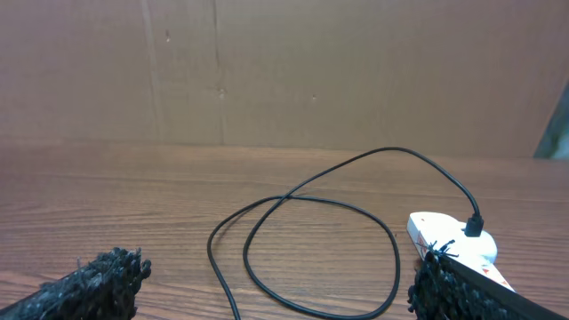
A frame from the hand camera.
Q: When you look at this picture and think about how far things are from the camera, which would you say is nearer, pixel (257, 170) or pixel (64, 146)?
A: Pixel (257, 170).
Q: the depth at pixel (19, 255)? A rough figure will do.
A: About 34 centimeters.
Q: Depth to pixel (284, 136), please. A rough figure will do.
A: About 63 centimeters.
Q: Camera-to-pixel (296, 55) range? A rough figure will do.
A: About 56 centimeters.
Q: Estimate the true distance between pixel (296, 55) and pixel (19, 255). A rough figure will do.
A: About 52 centimeters.
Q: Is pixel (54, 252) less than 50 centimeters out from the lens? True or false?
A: True.
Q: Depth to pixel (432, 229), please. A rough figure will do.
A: About 34 centimeters.
